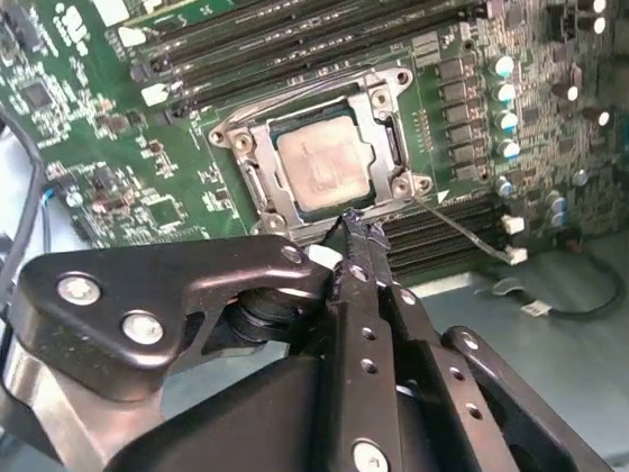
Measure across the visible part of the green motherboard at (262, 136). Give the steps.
True size: about 29.7 cm
Endpoints: (34, 136), (621, 136)
Size in pixels = 621 - 34 = 587 px
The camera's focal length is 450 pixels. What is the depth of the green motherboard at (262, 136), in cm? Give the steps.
Distance from the camera = focal length * true size / size in pixels = 450 * 29.7 / 587 = 22.8 cm
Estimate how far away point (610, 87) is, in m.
0.205
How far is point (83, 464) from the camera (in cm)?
6.2
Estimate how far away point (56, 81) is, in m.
0.207
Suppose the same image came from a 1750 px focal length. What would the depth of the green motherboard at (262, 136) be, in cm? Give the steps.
Distance from the camera = focal length * true size / size in pixels = 1750 * 29.7 / 587 = 88.5 cm
